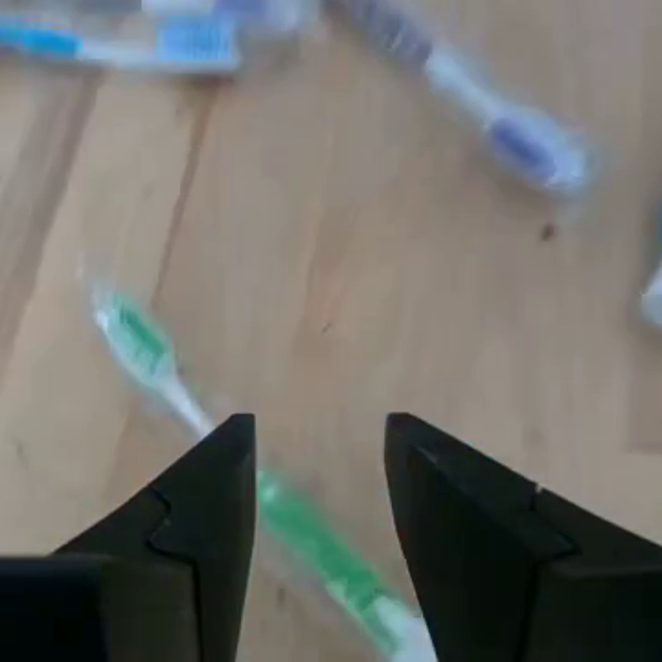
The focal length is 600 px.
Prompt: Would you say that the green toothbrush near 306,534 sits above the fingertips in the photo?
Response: no

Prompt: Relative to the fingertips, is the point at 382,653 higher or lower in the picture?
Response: lower

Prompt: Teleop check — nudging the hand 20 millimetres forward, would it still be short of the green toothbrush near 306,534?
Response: yes

